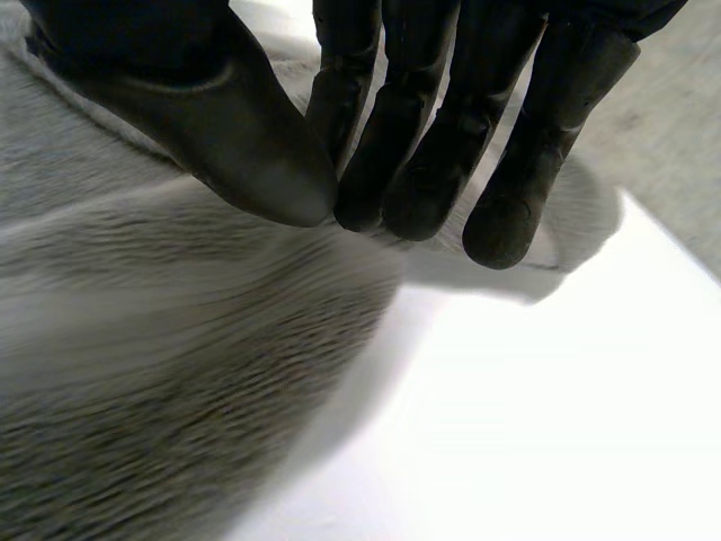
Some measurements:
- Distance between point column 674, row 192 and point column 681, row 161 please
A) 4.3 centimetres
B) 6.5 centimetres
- A) 4.3 centimetres
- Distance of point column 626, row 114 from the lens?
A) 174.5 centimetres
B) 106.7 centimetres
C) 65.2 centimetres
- C) 65.2 centimetres
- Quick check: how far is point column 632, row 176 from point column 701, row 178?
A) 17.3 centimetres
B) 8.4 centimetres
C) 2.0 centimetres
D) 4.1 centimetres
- B) 8.4 centimetres
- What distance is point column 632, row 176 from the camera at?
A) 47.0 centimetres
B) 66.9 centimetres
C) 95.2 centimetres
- B) 66.9 centimetres
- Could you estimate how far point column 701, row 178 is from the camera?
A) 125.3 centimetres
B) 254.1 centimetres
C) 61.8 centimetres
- C) 61.8 centimetres
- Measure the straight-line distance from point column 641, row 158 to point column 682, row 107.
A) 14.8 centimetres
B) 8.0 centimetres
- B) 8.0 centimetres
